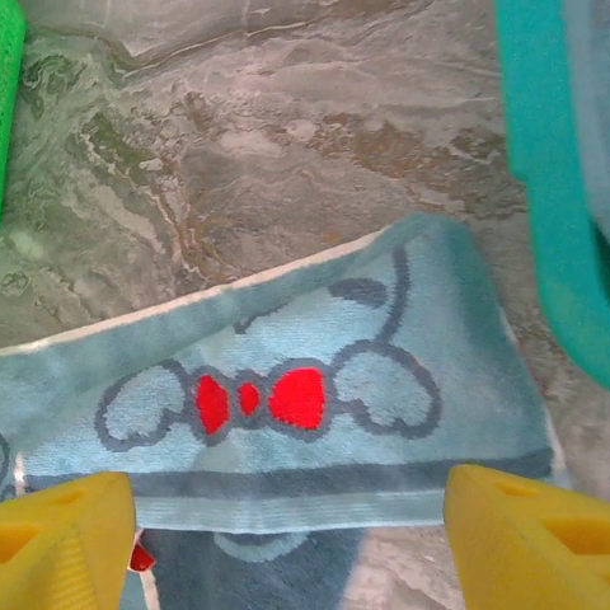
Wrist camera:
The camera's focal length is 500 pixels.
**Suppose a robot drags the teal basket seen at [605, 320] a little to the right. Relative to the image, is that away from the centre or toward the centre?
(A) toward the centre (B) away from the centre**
B

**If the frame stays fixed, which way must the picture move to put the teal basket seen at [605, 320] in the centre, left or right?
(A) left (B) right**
A

